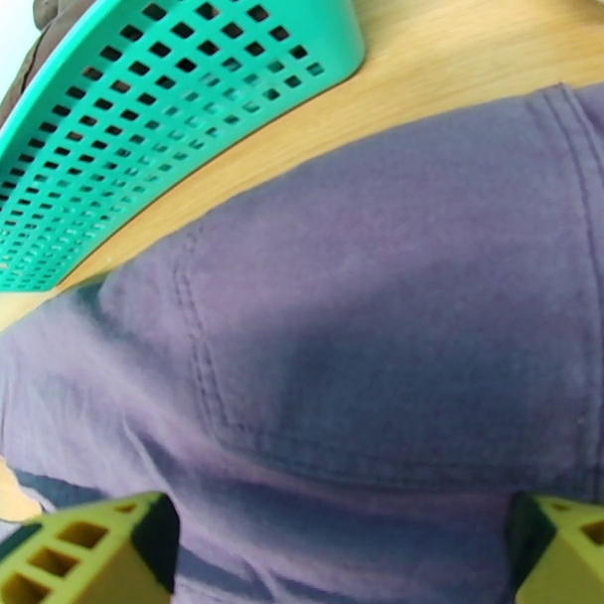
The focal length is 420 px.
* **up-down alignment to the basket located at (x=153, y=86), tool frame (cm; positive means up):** +10.1
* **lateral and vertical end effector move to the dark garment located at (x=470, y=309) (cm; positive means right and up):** [+3.3, +3.4]
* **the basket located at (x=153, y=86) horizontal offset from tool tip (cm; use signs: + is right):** -7.0
